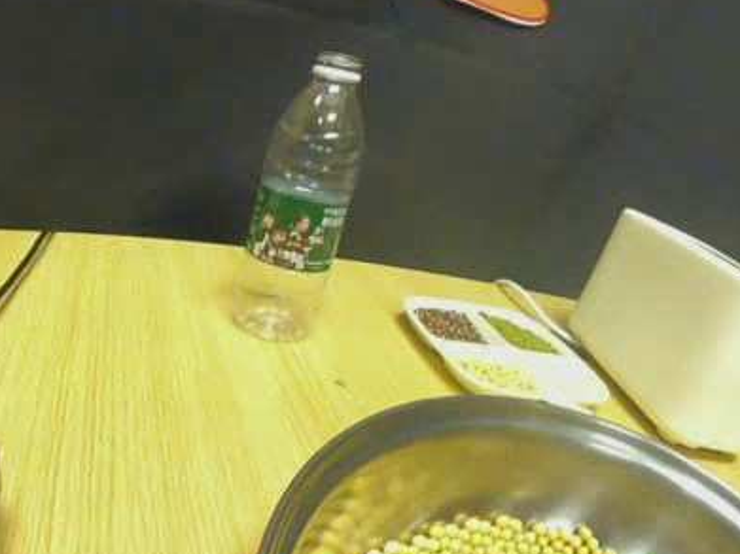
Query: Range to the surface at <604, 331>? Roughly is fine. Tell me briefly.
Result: Maybe 22 inches.
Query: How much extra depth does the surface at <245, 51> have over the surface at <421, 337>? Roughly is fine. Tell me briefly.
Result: The surface at <245, 51> is farther by 4 inches.
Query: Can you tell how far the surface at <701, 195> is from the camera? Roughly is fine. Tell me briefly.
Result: Close to 35 inches.
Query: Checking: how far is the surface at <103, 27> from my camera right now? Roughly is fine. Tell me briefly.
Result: Its depth is about 22 inches.
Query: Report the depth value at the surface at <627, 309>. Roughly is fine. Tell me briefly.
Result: About 21 inches.
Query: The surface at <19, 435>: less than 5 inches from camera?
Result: No.
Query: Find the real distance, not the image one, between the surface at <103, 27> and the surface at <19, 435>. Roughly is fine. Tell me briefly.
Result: About 20 inches, straight-line.
